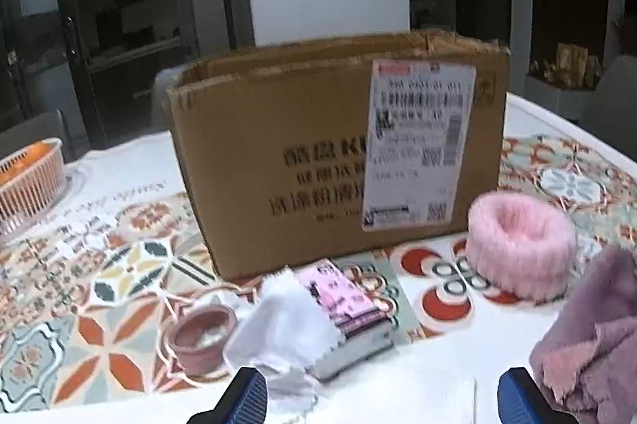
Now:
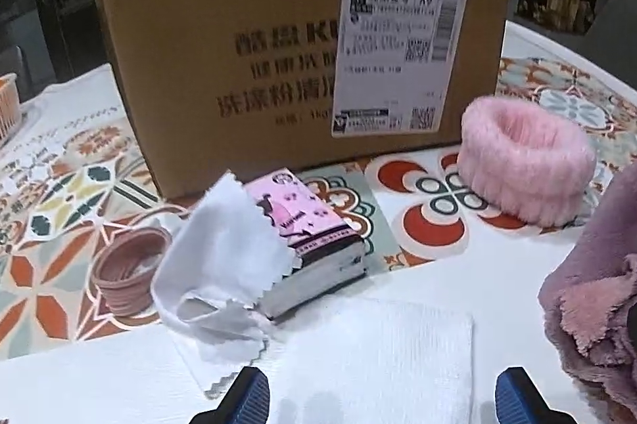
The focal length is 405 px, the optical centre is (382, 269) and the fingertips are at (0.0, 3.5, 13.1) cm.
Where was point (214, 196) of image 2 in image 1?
[275, 286]
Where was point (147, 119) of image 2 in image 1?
[211, 215]
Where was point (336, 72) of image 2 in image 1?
[366, 178]
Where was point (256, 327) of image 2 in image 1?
[309, 387]
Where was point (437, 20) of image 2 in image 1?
[446, 130]
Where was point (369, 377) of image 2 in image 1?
[394, 423]
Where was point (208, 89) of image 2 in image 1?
[262, 192]
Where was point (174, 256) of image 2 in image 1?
[244, 331]
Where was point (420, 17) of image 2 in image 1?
[432, 130]
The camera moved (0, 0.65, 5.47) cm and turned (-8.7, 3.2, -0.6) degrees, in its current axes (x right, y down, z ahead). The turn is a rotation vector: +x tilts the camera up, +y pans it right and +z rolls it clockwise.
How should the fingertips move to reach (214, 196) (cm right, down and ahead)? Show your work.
Match in image 1: (275, 286)
Lens distortion: too large to triangulate
Estimated depth ≈ 14.9 cm
Right of the camera ≈ -6.6 cm
Down from the camera ≈ -2.9 cm
From the fingertips = (right, down, depth) − fingertips = (-6.6, -2.9, 14.9) − (0.0, 3.5, 13.1) = (-6.6, -6.4, 1.8) cm
Would closing now pinch that exact spot? no
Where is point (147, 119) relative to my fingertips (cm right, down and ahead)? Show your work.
Match in image 1: (211, 215)
Lens distortion: too large to triangulate
Estimated depth ≈ 18.3 cm
Right of the camera ≈ -12.8 cm
Down from the camera ≈ -8.2 cm
From the fingertips = (right, down, depth) − fingertips = (-12.8, -8.2, 18.3) − (0.0, 3.5, 13.1) = (-12.8, -11.7, 5.2) cm
Would closing now pinch that exact spot? no
